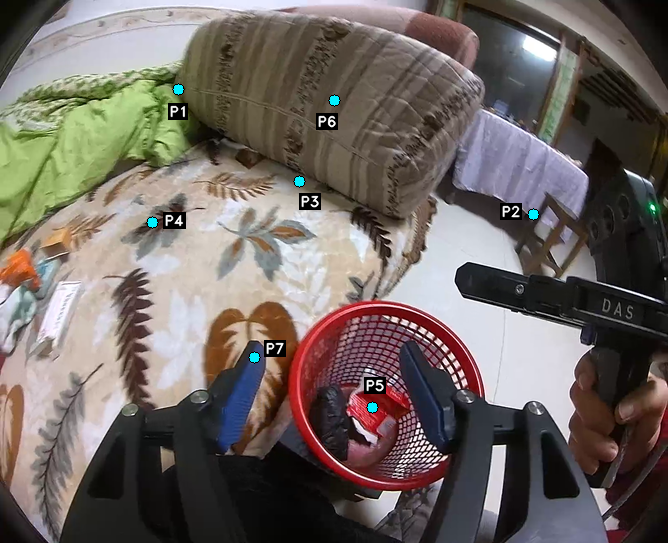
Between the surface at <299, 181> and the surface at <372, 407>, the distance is 45 cm.
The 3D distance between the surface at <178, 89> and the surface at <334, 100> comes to 51 cm.
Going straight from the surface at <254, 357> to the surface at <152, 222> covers 37 cm.
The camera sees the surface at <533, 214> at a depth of 136 cm.
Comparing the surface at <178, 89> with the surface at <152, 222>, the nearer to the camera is the surface at <152, 222>.
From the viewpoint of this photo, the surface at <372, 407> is 35 cm away.
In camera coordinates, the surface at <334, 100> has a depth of 37 cm.
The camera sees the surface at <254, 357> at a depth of 11 cm.
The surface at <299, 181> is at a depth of 51 cm.
